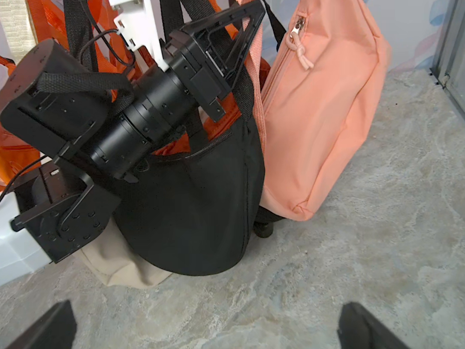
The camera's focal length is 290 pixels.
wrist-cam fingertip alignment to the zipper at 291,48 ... 0.09 metres to the right, 0.04 metres up
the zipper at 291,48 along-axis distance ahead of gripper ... 0.30 metres
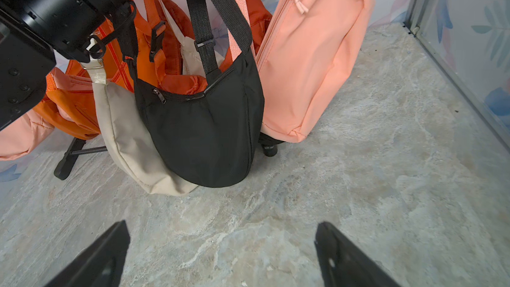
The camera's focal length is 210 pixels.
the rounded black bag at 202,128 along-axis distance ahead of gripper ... 0.23 metres
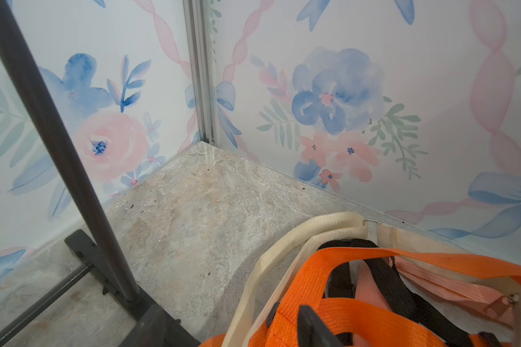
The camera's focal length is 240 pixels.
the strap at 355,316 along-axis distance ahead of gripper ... 0.10 metres
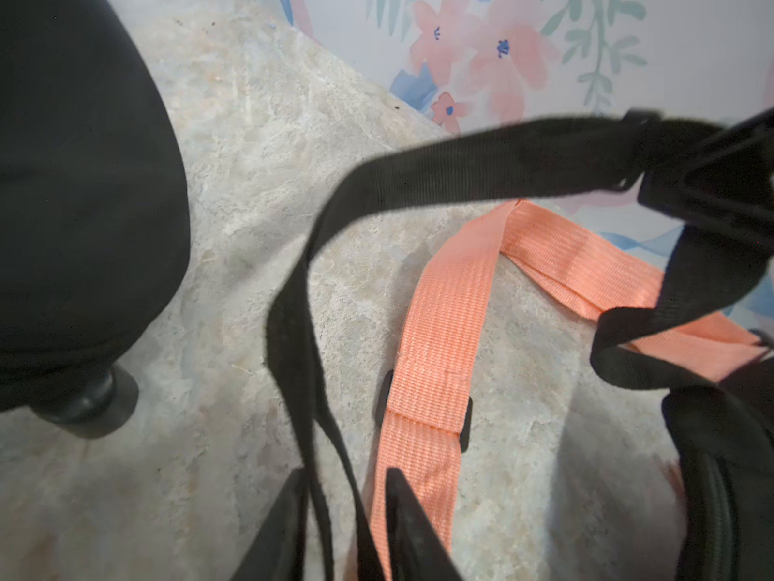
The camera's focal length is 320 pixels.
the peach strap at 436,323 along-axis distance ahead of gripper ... 0.09 metres
